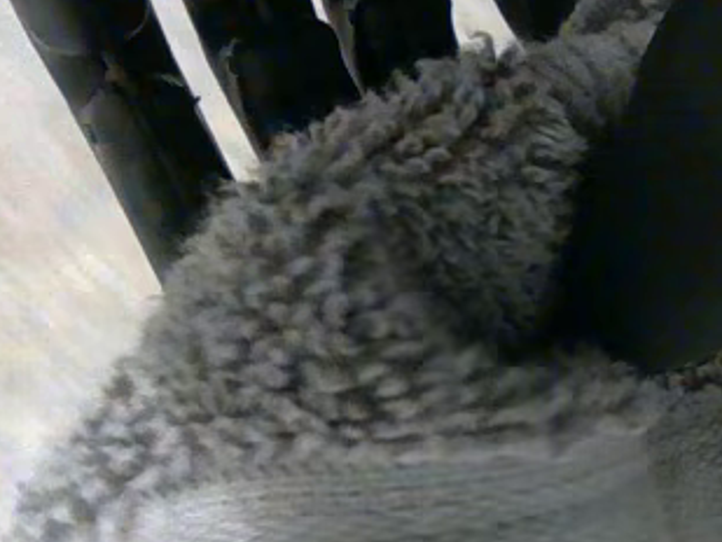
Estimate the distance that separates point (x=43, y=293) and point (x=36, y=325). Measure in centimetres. Roughly 2.1 cm.
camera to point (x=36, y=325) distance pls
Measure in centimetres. It's 59.5 cm away.
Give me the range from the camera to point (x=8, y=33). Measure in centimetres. It's about 56.9 cm away.
